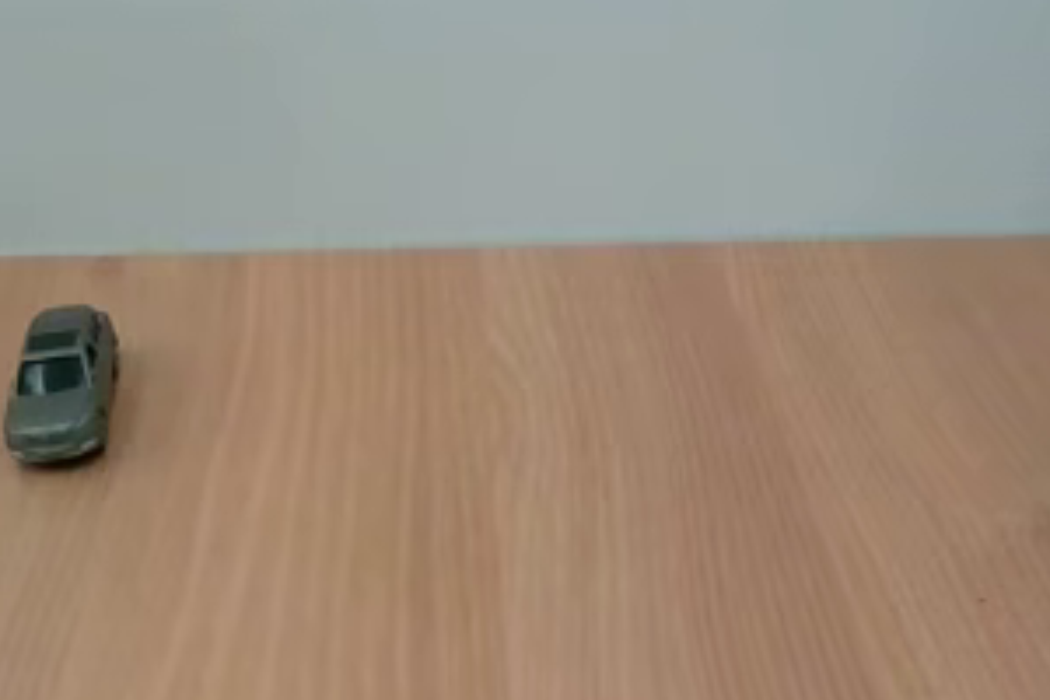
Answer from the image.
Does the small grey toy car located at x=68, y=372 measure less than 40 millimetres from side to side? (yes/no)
yes
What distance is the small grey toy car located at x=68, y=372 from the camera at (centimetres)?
about 38 centimetres
